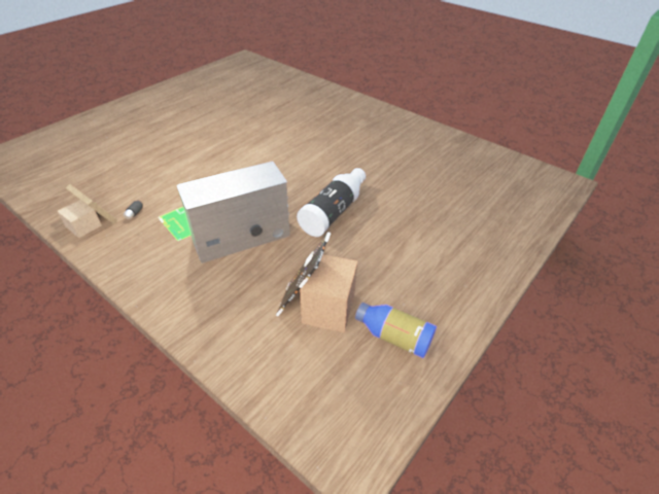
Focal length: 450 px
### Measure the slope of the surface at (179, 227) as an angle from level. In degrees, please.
About 0 degrees

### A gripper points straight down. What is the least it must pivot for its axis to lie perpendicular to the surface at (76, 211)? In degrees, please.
About 1 degree

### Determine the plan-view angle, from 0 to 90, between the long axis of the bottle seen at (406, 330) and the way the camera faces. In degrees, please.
About 62 degrees

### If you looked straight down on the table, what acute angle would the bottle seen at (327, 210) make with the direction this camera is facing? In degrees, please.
About 32 degrees

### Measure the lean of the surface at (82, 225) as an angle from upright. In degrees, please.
About 0 degrees

